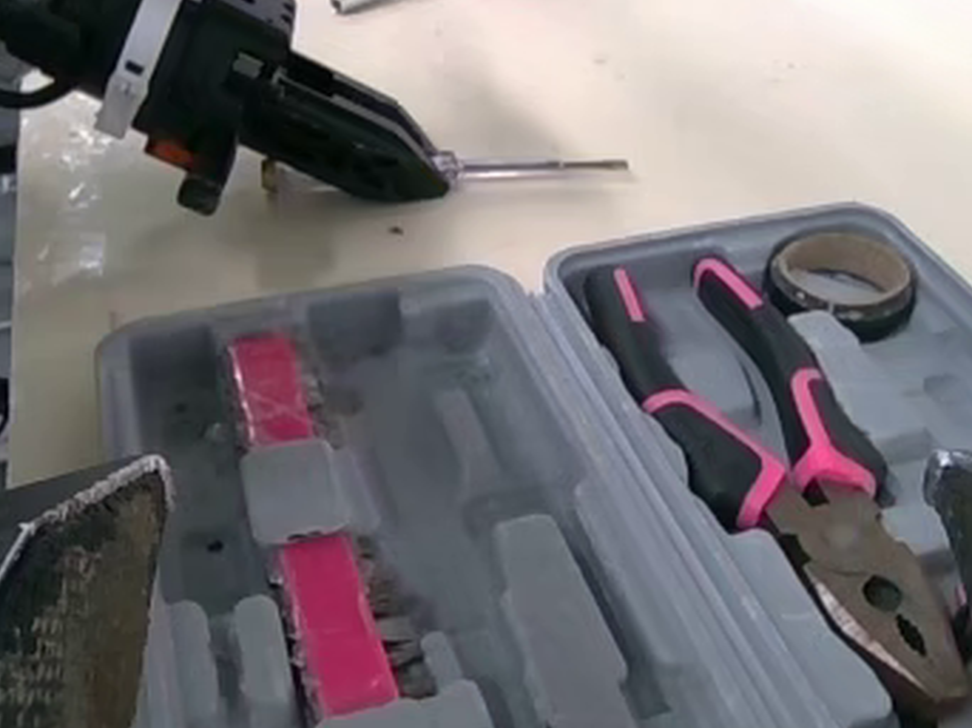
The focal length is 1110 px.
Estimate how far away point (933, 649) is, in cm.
23.0
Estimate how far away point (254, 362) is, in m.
0.294
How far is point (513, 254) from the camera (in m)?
0.368
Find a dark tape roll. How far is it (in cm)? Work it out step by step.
Location: (814, 260)
Edge pixels: (770, 254), (913, 303)
Apparent size = √((913 - 770)² + (303 - 254)²) = 151 px
Actual size ≈ 4.3 cm
Depth = focal length · actual size / apparent size = 1110 · 4.3 / 151 = 31.6 cm
